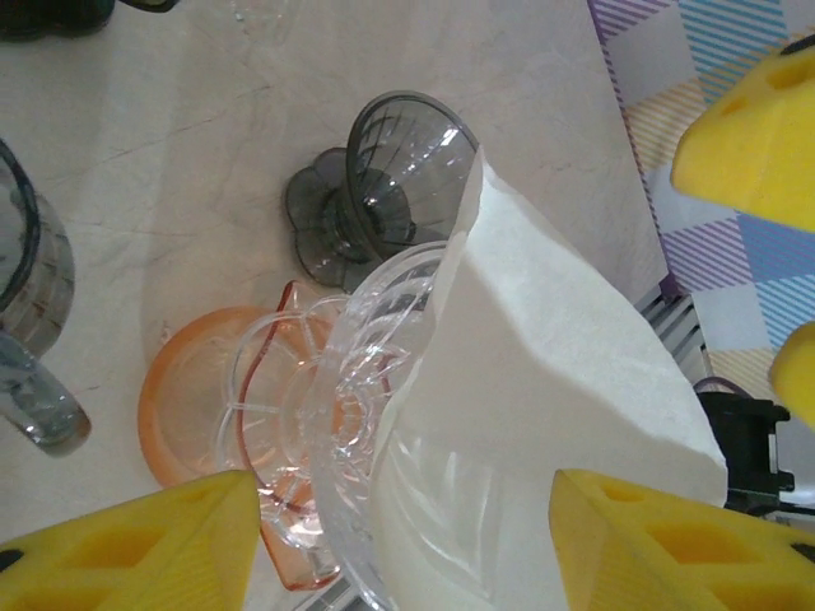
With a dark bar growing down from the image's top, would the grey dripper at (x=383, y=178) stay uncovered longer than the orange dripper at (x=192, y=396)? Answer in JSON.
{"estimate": "no"}
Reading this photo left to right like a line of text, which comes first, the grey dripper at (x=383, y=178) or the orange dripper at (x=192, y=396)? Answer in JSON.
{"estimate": "the orange dripper"}
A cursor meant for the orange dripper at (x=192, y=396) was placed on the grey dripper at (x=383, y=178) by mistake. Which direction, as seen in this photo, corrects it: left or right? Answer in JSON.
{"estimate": "left"}
